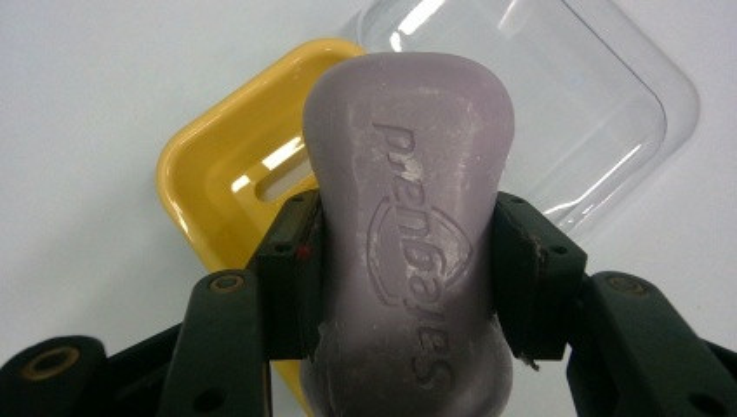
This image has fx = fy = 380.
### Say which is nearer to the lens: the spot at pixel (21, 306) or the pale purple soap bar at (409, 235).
The pale purple soap bar at (409, 235).

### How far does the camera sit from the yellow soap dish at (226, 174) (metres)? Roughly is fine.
0.15 metres.

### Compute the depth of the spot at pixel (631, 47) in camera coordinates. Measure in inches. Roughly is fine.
7 inches.

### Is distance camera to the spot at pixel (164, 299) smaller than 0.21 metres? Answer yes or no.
Yes.

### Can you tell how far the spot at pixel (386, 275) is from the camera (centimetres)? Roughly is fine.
7 centimetres.

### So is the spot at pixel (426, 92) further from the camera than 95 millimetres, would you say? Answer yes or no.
No.

